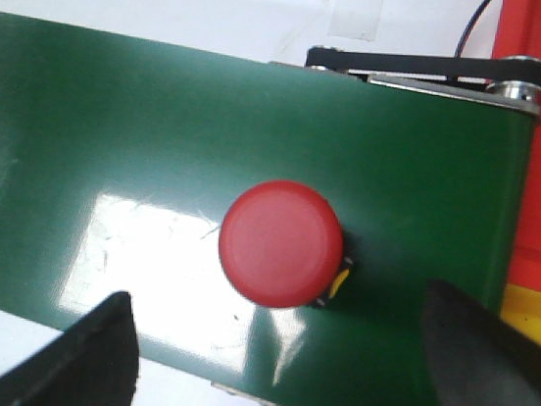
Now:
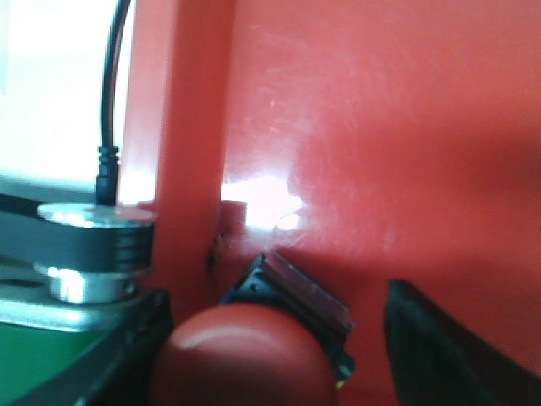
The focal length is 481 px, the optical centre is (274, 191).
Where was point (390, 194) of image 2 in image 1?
out of view
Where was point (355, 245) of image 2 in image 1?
out of view
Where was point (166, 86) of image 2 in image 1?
[520, 32]
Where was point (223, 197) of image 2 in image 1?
hidden
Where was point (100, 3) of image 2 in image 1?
out of view
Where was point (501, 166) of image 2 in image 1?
out of view
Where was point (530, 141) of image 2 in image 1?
out of view
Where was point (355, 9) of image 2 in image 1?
out of view
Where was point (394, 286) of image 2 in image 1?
on the gripper
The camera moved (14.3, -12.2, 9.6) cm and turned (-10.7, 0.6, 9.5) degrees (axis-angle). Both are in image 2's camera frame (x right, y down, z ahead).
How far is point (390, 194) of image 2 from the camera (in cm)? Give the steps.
Match in image 1: out of view, so can't triangulate
Depth by eye ≈ 16.6 cm
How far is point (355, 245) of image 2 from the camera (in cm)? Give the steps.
Match in image 1: out of view, so can't triangulate
Depth by eye ≈ 16.8 cm
